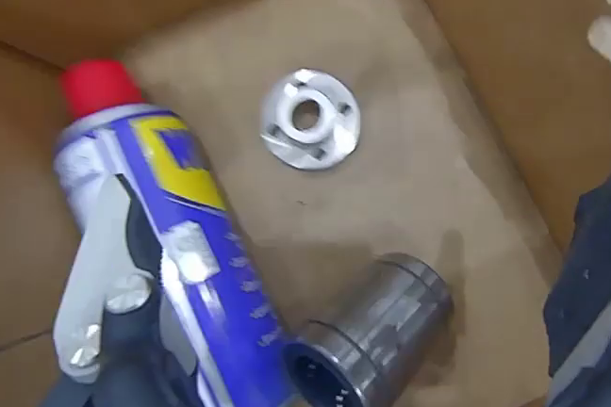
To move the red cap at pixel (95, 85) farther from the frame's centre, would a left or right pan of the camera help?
right
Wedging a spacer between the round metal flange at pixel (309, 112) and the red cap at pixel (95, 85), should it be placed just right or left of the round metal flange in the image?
left
